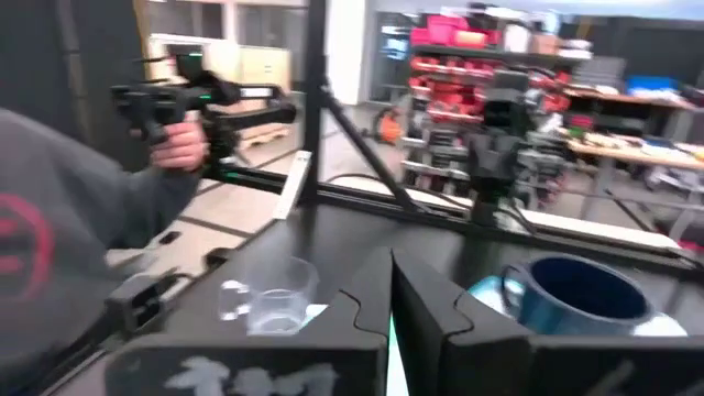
Distance between the point at (685, 51) and the point at (552, 171) please
(Unit: m) Use a full sentence.
The point at (685, 51) and the point at (552, 171) sit about 4.30 meters from each other.
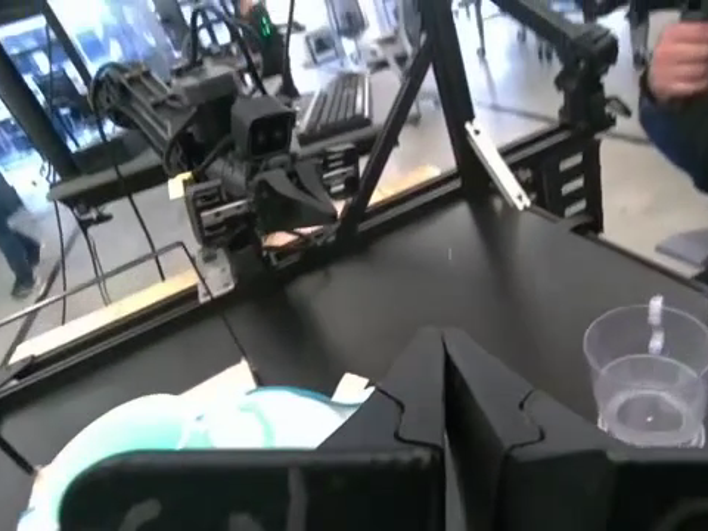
Distance between the point at (47, 413) and the point at (652, 379) please
(Unit: m) Use a full sentence.
The point at (47, 413) and the point at (652, 379) sit about 0.63 meters from each other.
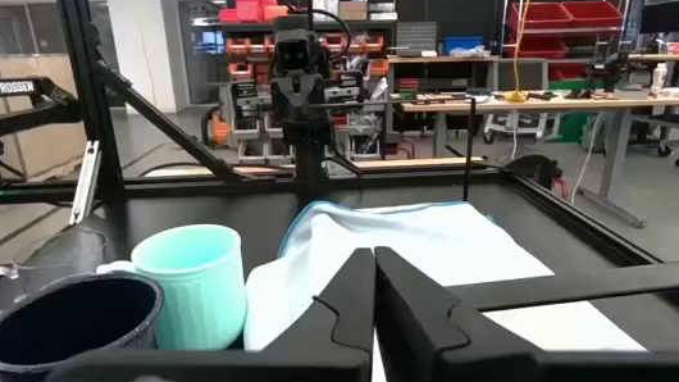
Distance between the point at (623, 66) and the point at (33, 224) please
(Unit: m) Use a full sentence.
The point at (623, 66) and the point at (33, 224) sit about 4.18 meters from each other.
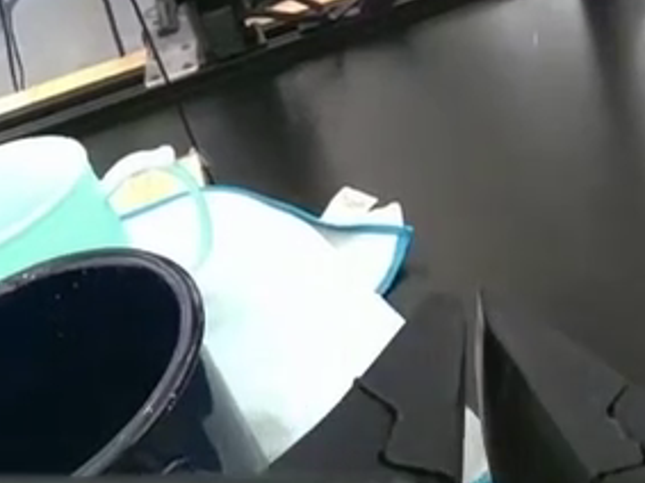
Distance between the point at (251, 233) and the point at (397, 381) please
(Unit: m) Use a full sentence.
The point at (251, 233) and the point at (397, 381) sit about 0.33 meters from each other.
